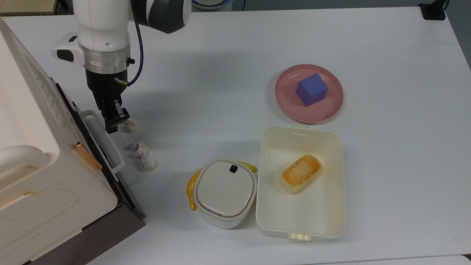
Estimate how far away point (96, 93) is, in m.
0.619
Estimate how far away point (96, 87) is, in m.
0.609
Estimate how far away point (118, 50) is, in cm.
56.2
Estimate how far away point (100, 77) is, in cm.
59.2
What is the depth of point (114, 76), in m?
0.614
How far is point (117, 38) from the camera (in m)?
0.549
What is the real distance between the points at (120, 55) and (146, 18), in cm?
8.3
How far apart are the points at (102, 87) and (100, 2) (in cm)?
16.9
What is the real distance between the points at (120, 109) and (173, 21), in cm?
20.3
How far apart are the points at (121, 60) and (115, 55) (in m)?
0.021
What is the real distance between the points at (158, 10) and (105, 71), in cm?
14.2
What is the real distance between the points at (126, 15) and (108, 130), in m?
0.280
